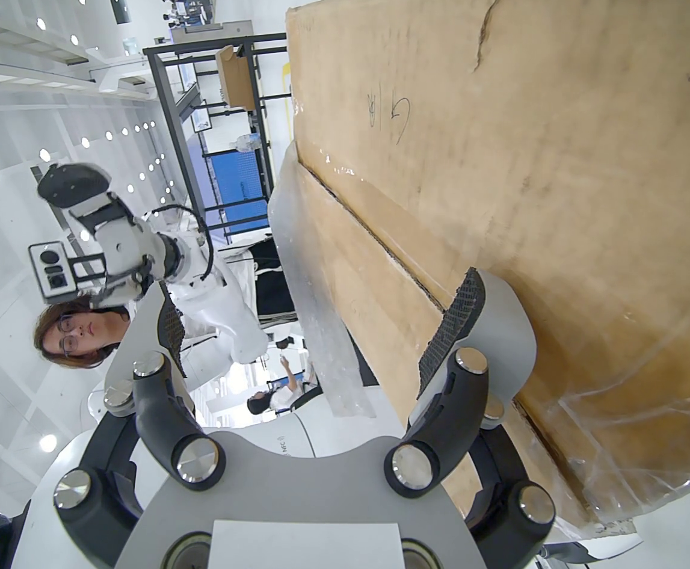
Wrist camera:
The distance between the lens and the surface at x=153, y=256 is 12 in.
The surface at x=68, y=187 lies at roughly 9 in from the camera.
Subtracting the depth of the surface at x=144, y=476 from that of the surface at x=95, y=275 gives -3 in.
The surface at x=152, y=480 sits 15 in from the camera.
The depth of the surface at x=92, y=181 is 9 in.
